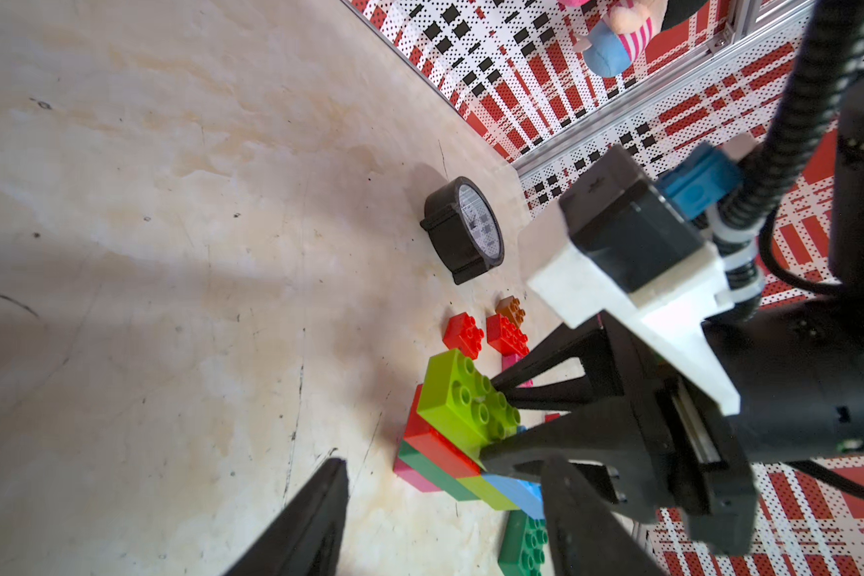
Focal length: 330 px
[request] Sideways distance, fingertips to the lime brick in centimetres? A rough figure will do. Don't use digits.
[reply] One centimetre right.
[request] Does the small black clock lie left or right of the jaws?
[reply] Right.
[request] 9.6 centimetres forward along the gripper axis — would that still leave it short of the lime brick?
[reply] No.
